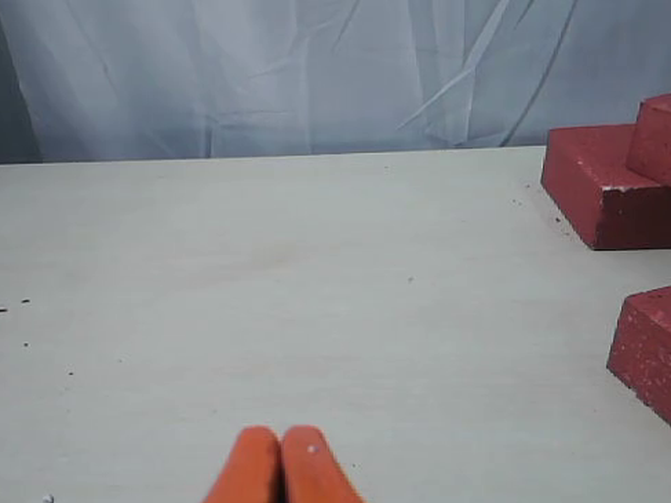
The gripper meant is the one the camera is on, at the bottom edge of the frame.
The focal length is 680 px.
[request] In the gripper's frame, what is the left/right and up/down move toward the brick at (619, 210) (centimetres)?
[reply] Right by 23.8 centimetres, down by 3.6 centimetres.
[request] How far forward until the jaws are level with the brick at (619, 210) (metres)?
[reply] 0.363 metres.
